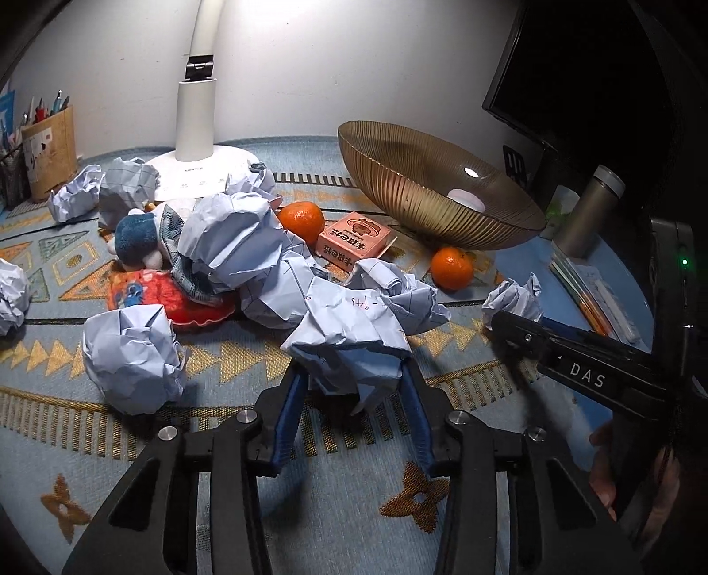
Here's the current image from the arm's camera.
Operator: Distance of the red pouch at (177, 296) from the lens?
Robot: roughly 5.1 inches
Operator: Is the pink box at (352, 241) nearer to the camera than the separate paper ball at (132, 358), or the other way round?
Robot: the separate paper ball
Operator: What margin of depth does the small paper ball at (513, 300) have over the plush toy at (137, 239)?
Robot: roughly 1.9 inches
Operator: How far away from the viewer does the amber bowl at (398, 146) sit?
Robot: roughly 14.8 inches
